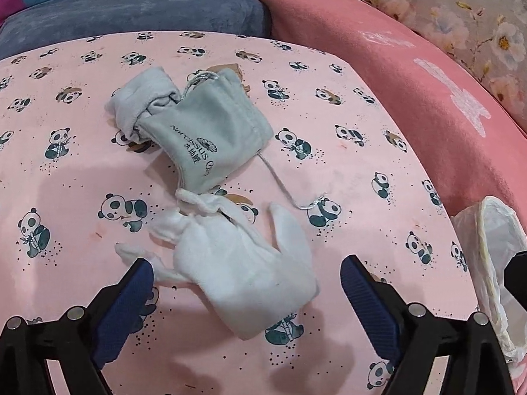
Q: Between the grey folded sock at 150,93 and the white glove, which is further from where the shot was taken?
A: The grey folded sock.
